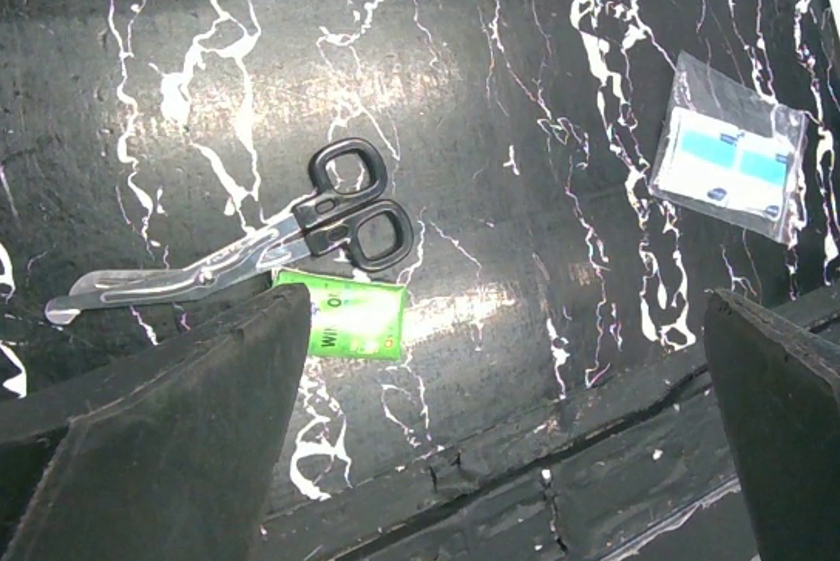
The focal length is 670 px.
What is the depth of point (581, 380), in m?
0.370
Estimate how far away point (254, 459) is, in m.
0.119
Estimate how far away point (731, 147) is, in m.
0.420
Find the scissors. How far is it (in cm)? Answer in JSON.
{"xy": [315, 229], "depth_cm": 29.8}
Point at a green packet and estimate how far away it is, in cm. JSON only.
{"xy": [355, 306], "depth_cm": 28.8}
